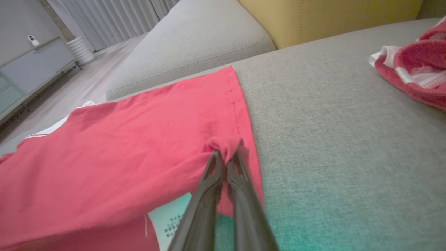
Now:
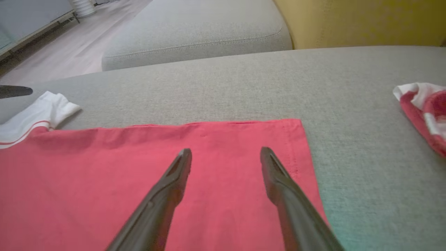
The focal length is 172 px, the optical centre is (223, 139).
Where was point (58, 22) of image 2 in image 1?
[62, 72]
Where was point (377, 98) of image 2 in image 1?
[354, 70]
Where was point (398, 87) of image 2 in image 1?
[372, 56]
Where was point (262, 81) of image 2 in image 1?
[249, 78]
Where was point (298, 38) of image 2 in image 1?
[280, 42]
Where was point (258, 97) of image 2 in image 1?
[247, 90]
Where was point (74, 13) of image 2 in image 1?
[76, 62]
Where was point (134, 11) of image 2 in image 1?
[130, 51]
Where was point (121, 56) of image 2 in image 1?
[123, 87]
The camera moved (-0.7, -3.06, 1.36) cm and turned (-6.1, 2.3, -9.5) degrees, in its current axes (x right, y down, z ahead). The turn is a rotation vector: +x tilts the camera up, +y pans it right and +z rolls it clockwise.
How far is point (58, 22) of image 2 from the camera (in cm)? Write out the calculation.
In image 1: (62, 72)
Lens distortion: too large to triangulate
Depth by eye ≈ 204.4 cm
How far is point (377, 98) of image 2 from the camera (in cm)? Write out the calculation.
In image 1: (354, 70)
Lens distortion: too large to triangulate
Depth by eye ≈ 17.4 cm
